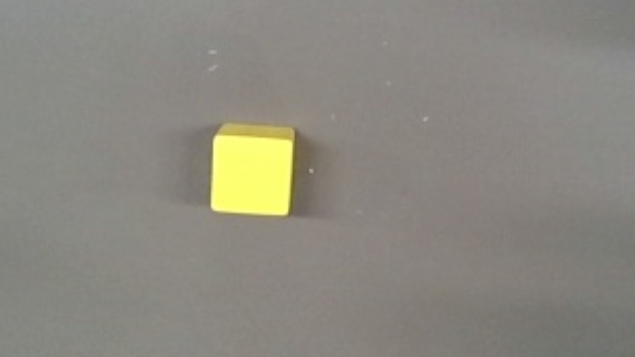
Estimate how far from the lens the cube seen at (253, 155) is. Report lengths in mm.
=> 506 mm.
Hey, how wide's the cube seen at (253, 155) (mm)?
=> 48 mm.
